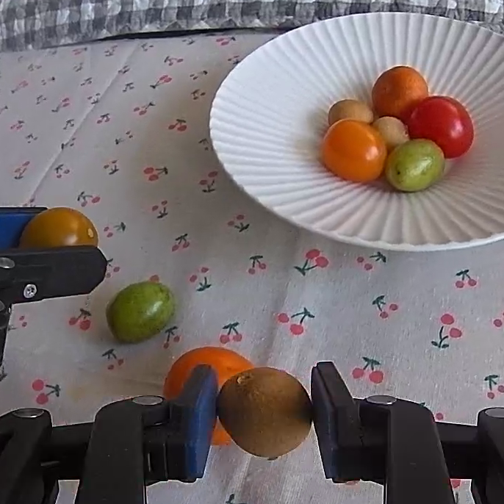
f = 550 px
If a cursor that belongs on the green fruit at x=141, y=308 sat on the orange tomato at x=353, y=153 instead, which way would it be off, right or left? right
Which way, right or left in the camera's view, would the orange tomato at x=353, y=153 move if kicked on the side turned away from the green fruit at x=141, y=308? left
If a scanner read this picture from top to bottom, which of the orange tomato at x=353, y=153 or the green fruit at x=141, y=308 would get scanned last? the green fruit
